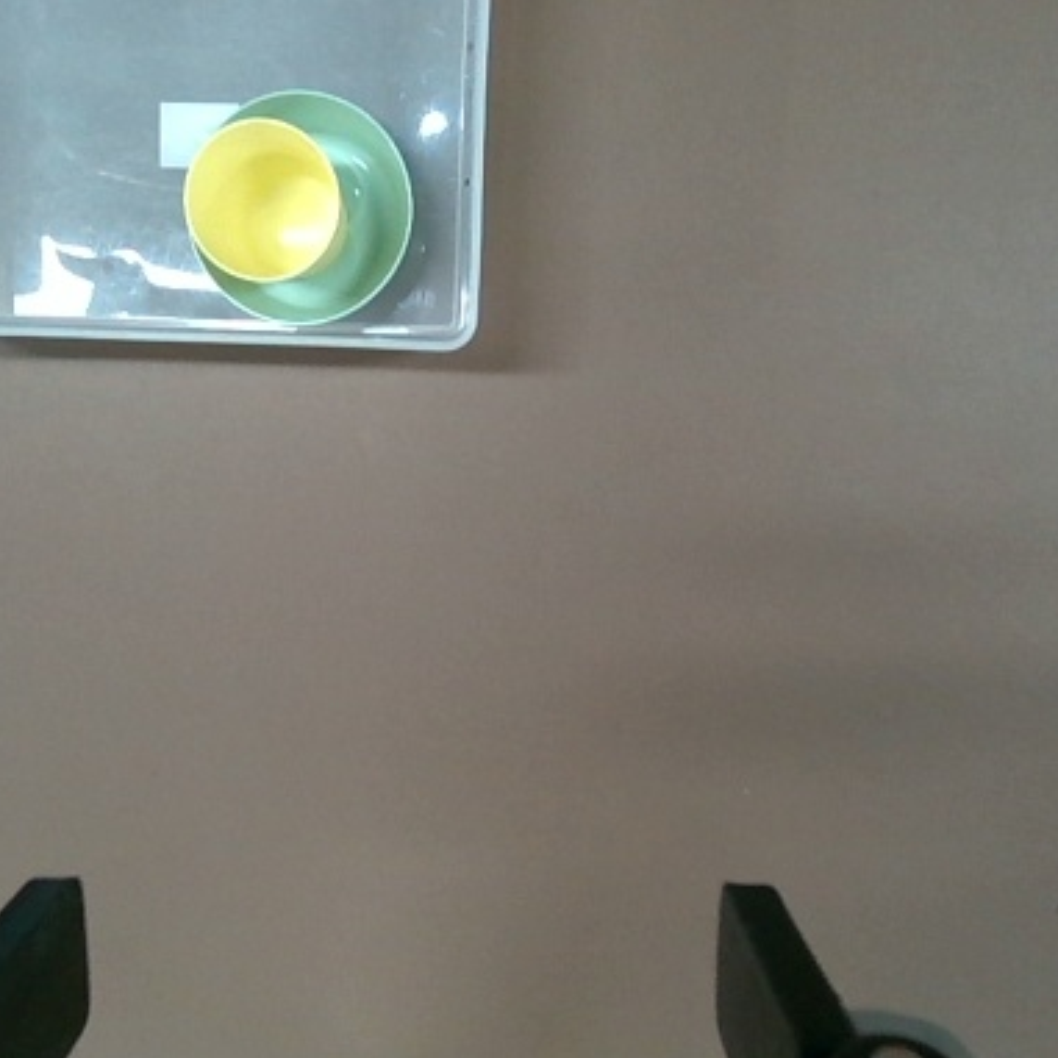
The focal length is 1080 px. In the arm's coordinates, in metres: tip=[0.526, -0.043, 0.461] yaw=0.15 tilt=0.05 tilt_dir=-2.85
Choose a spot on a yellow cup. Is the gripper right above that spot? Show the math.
Yellow cup: at (259, 190)
Spot straight below the gripper: (494, 572)
Gap right in the picture: about -0.108 m
Gap up in the picture: about 0.200 m
Picture right, in the arm's axes = (cos(yaw), sin(yaw)) = (cos(0.15), sin(0.15)) = (0.989, 0.149)
Picture up, in the arm's axes = (-sin(yaw), cos(yaw)) = (-0.149, 0.989)
Move = gap right * picture right + gap up * picture up = -0.108 * (0.989, 0.149) + 0.200 * (-0.149, 0.989) = (-0.137, 0.182) m
Target = tip + move = (0.526, -0.043) + (-0.137, 0.182) = (0.389, 0.139) m
Distance to move = sqrt((-0.137)^2 + 0.182^2) = 0.228 m
Lined up (within 0.02 m)? 0.228 >= 0.02, so no
